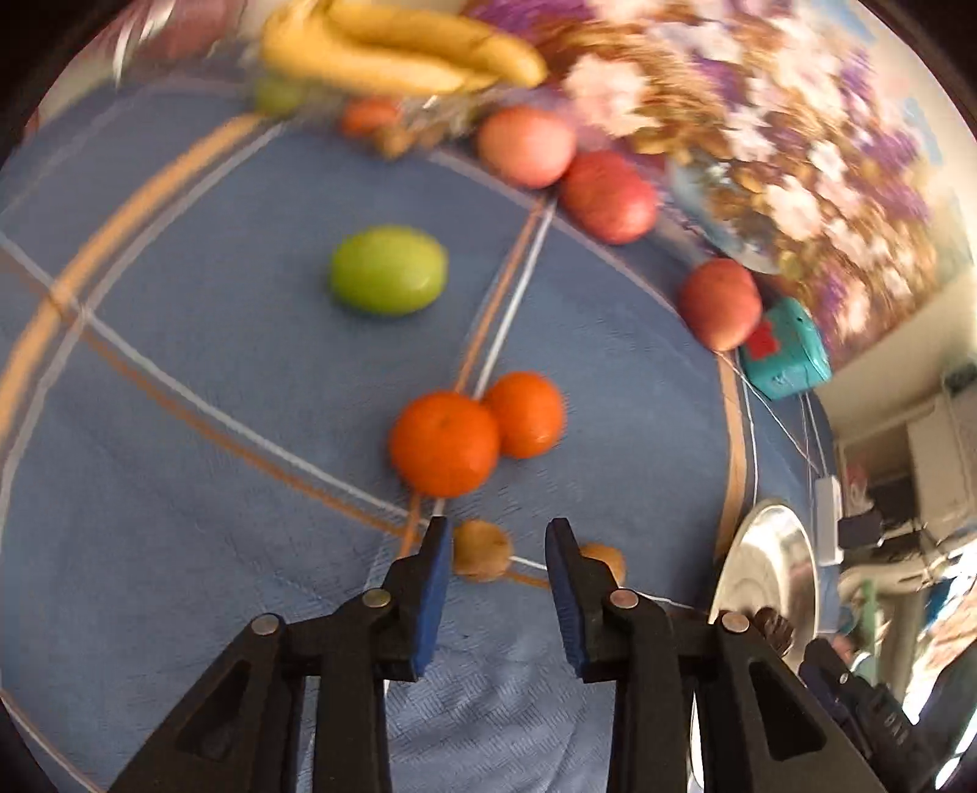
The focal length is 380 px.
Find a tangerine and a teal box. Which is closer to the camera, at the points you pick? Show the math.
Tangerine: at (443, 444), depth ≈ 12.5 cm
Teal box: at (785, 359), depth ≈ 28.1 cm
Depths: 12.5 < 28.1
Answer: tangerine
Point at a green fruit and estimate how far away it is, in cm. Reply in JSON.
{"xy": [391, 271], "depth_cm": 13.9}
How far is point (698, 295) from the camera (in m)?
0.26
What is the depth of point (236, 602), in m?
0.10
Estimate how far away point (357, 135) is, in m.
0.18
